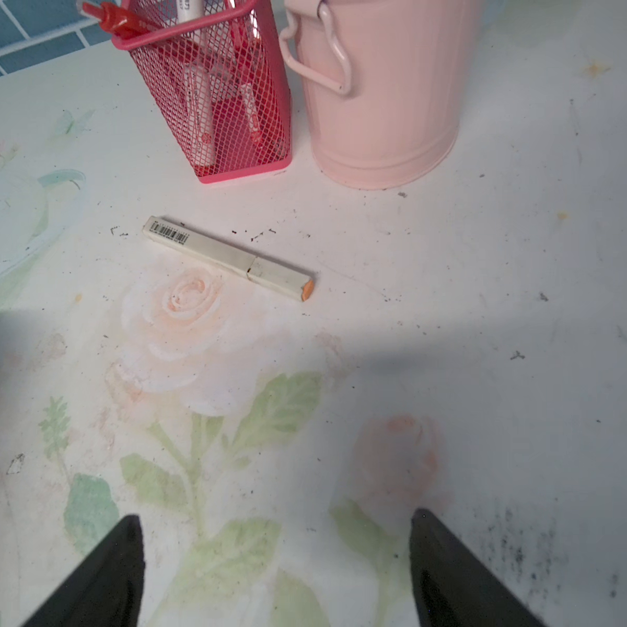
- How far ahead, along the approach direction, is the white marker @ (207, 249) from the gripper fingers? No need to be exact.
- Roughly 16 cm.
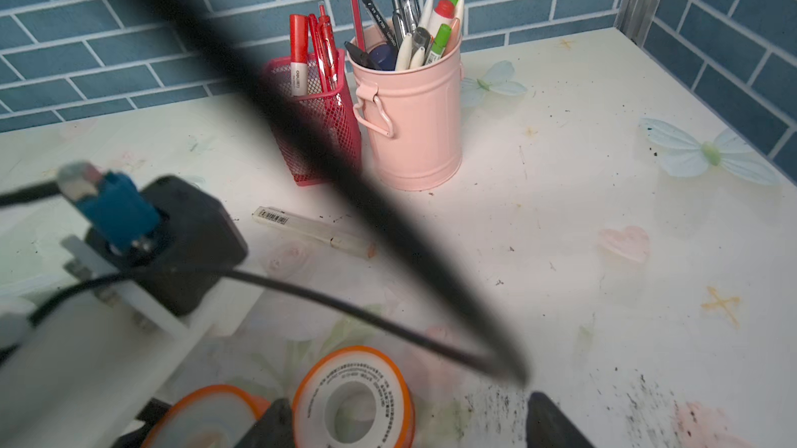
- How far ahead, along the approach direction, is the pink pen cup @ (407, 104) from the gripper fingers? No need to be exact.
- Roughly 21 cm.
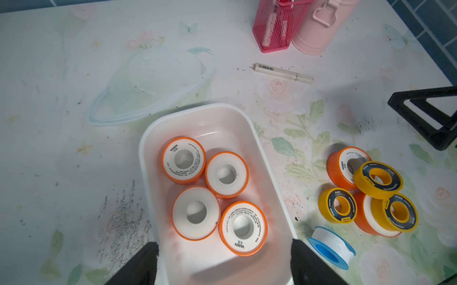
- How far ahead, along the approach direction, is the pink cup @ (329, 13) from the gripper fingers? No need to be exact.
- Roughly 31 cm.
